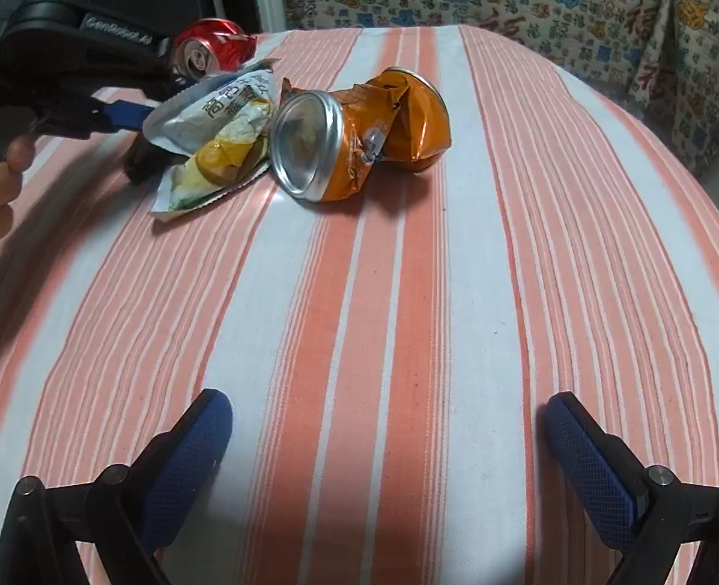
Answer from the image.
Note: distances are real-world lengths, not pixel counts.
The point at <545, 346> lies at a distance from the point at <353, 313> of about 6.8 cm.
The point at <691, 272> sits 12.0 cm from the camera.
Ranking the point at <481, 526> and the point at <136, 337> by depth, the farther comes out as the point at <136, 337>.
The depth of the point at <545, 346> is 11.5 cm.
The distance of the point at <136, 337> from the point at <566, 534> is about 16.4 cm.
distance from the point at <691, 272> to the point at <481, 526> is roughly 14.7 cm
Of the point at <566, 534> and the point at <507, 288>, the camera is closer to the point at <566, 534>.
